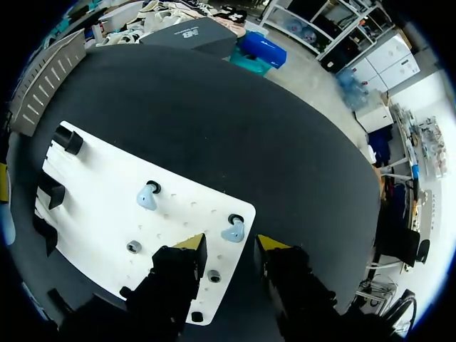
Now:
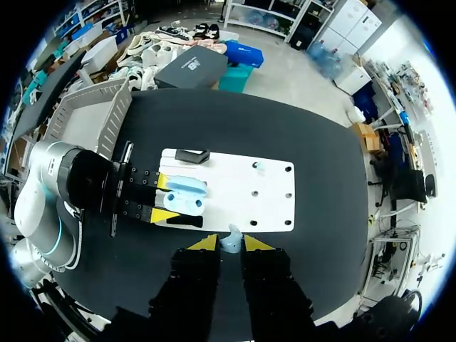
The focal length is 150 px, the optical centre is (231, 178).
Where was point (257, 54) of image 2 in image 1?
[281, 54]
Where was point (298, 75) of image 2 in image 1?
[319, 94]
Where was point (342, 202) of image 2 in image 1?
[327, 286]
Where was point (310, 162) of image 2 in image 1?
[298, 212]
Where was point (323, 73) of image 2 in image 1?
[346, 101]
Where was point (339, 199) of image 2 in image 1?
[325, 281]
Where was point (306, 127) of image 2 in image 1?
[312, 140]
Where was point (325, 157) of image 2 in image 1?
[330, 205]
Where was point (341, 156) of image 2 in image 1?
[354, 208]
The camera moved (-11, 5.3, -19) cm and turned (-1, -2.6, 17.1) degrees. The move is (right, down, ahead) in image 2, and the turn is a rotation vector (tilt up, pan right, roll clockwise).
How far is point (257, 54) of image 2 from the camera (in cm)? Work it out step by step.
In image 1: (281, 54)
Lens distortion: too large to triangulate
Depth ≈ 91.1 cm
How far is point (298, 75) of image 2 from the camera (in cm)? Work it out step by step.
In image 1: (319, 94)
Lens distortion: too large to triangulate
Depth ≈ 155.8 cm
